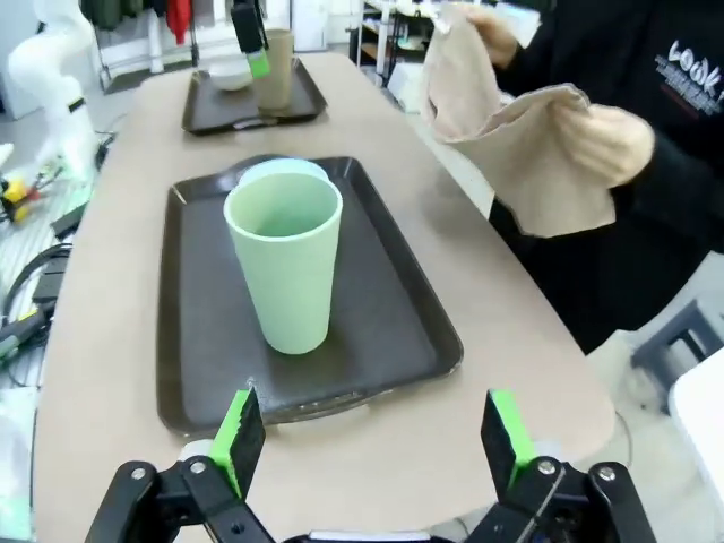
Is the 4.5 cm opening of the gripper wide enough for the pale green cup?
Answer:
No.
For horizontal centring in the photo, must the white bowl at (x=232, y=74) travel left or right?
Answer:
Right.
What vertical direction in the picture is the white bowl at (x=232, y=74) from the pale green cup, up or down?
Answer:
Up.
If the robot picked up the white bowl at (x=232, y=74) and set it down at the pale green cup, would the object move farther from the camera or closer to the camera?
Answer:
Closer.
